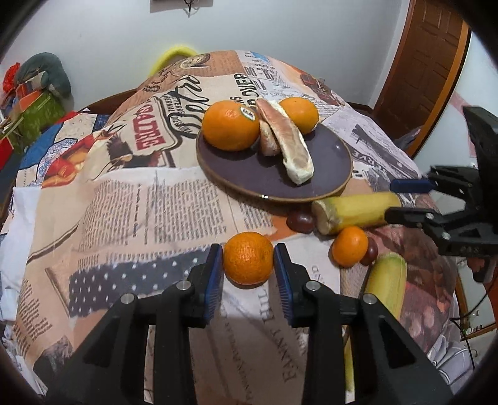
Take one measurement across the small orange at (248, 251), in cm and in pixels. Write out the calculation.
Physical size ~ 3.5 cm
Edge pixels: (248, 231), (248, 286)
Apparent size = 286 - 231 = 55 px
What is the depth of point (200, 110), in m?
0.31
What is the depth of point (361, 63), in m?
1.33
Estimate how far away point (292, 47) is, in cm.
114.3
